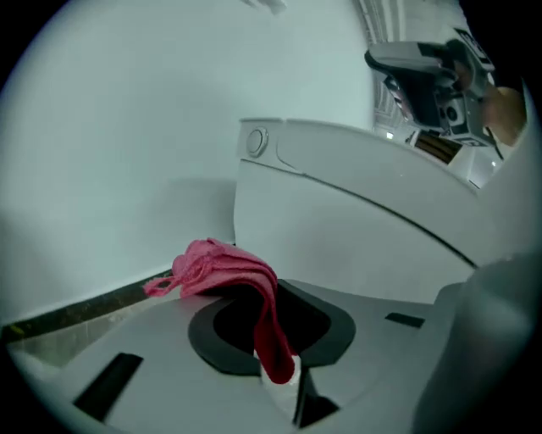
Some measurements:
does the camera sit more than 0.5m from the spot at (224, 124)
Return a boolean. -> False
Of the two, the spot at (185, 241) and the spot at (207, 135), which is closest to the camera? -> That's the spot at (207, 135).
Range to the spot at (174, 146)? A rough figure will do. -> Its depth is about 0.21m.
What's the depth of the spot at (223, 104) in this frame? A rough figure will do. -> Approximately 0.24m.
Which of the two, the spot at (275, 289) or the spot at (189, 222), is further from the camera? -> Farther: the spot at (189, 222)
Estimate how far the spot at (174, 146) lies from the spot at (207, 135) in the physical scene. A rough figure will do. -> They're about 0.08m apart.
